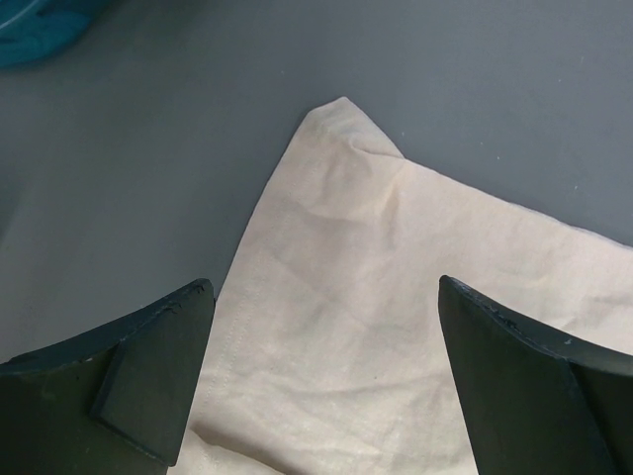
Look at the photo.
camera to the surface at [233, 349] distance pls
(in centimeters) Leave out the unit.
22.1
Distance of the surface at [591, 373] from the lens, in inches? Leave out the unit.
2.5
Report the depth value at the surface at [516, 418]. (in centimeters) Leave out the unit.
8.7
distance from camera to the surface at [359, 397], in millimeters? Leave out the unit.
225
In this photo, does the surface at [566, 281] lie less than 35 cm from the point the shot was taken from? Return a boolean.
True
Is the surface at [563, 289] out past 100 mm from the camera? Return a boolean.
True
